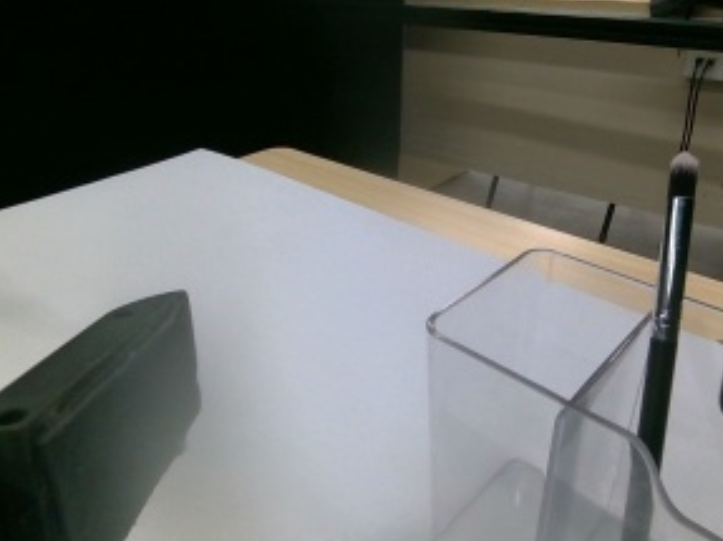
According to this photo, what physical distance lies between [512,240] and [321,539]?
0.977 feet

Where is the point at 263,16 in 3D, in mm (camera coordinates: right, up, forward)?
(-253, 664, 1455)

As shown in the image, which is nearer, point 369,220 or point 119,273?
point 119,273

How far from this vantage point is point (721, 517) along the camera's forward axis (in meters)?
0.159

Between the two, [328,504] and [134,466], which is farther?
[328,504]

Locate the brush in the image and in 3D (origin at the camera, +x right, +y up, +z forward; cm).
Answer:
(663, 313), at (8.4, -1.2, 14.5)

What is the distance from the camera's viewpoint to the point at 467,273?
358 millimetres

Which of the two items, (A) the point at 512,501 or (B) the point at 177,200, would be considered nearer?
(A) the point at 512,501

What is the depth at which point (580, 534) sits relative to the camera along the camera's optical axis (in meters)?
0.130

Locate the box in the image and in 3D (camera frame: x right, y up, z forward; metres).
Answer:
[507,398], at (0.036, -0.032, 0.133)

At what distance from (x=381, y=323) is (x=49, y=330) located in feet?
0.638

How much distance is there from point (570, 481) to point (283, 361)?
193 mm

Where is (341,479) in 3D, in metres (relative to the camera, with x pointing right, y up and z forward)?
(-0.008, -0.086, 0.227)

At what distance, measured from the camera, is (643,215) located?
4.950 feet

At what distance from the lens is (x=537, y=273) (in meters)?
0.178

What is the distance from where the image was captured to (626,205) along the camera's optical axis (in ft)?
4.542

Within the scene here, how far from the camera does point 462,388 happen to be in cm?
14.5

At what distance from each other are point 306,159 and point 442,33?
1105mm

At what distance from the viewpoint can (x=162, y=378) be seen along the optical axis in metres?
0.074
